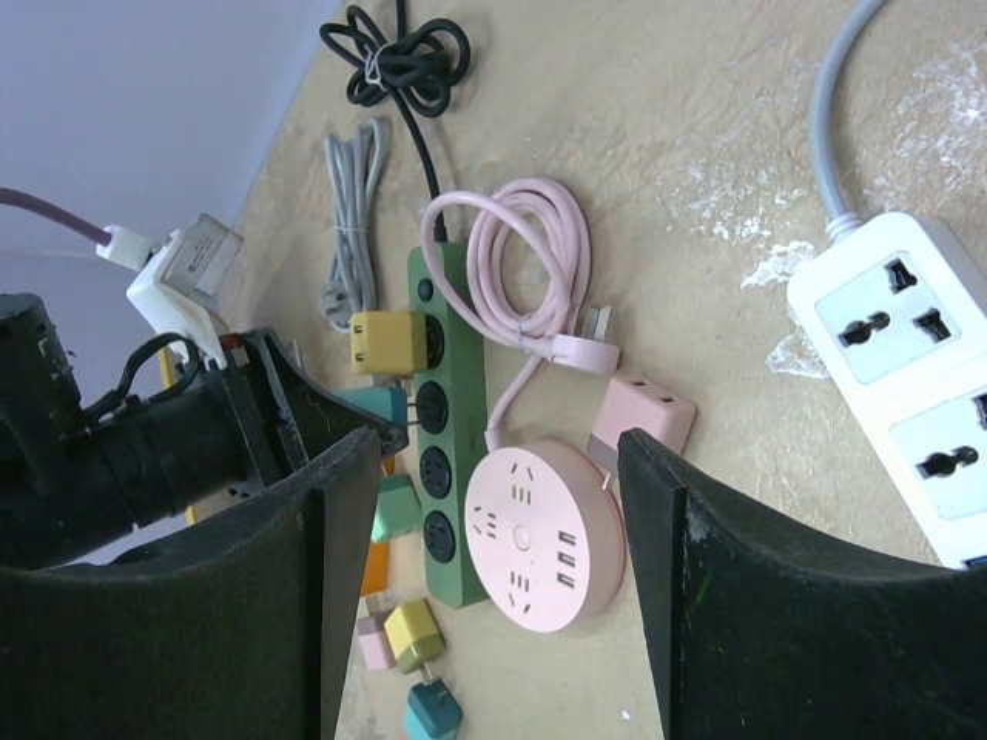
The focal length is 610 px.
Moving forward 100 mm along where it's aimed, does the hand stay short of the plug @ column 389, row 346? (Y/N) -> Y
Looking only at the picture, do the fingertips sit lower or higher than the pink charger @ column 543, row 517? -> higher
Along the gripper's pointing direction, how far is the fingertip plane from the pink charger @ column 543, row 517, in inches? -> 2.8
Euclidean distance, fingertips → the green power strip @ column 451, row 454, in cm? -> 25.7
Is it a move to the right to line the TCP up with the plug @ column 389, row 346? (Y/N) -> N
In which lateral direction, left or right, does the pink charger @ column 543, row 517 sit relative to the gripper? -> right
